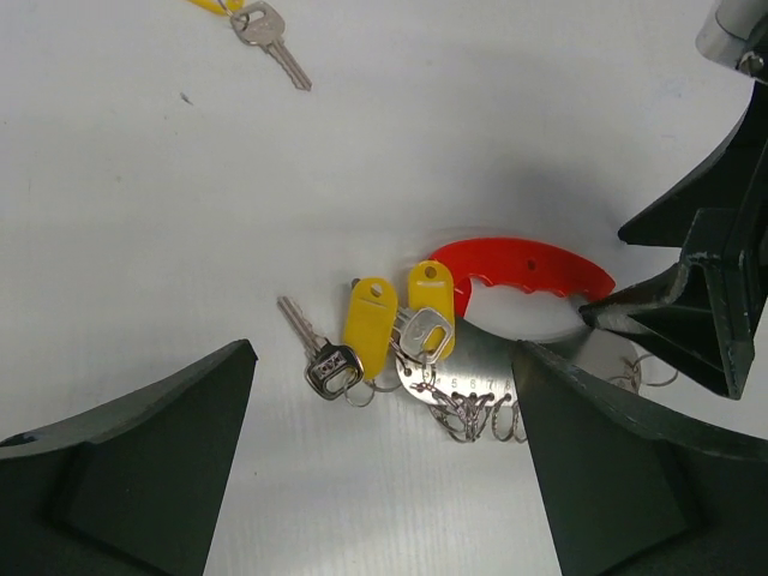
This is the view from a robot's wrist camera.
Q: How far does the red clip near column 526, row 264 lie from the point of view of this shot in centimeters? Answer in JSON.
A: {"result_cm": 25.2}
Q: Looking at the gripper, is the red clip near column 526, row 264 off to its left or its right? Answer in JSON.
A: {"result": "right"}
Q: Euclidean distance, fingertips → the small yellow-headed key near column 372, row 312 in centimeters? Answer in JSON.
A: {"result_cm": 6.4}
